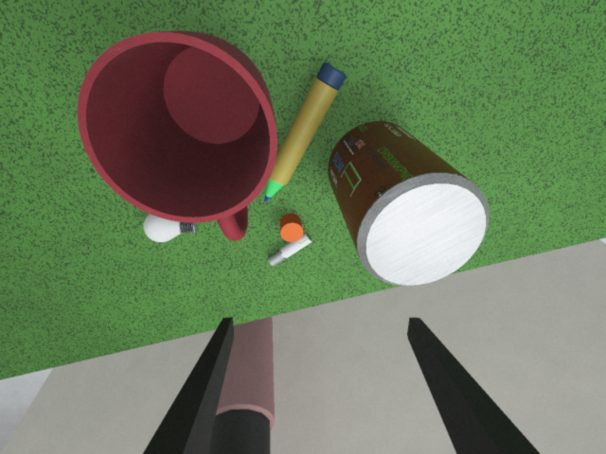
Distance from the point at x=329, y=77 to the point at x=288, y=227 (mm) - 119mm
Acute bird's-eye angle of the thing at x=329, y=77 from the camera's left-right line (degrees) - 61°
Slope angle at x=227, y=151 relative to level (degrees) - 83°
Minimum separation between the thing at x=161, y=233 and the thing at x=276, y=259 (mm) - 68mm
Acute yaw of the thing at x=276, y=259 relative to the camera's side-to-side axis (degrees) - 36°
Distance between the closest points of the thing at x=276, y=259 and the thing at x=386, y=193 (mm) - 44mm
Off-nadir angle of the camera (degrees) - 32°
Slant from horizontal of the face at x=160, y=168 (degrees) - 88°
